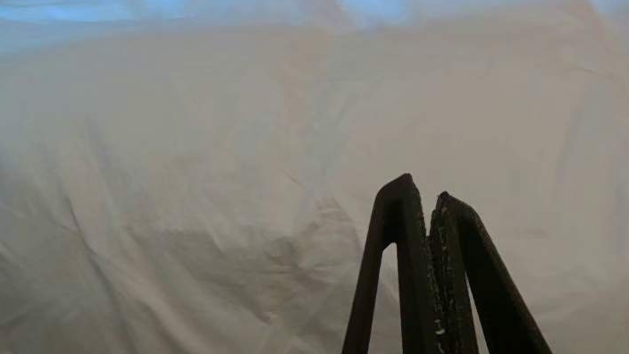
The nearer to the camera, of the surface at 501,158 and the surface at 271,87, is the surface at 501,158.
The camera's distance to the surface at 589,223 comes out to 45 cm.
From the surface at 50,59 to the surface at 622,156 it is 56 cm.
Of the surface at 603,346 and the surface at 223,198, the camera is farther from the surface at 223,198.
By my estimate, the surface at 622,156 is 48 cm from the camera.
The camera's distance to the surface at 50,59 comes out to 63 cm.
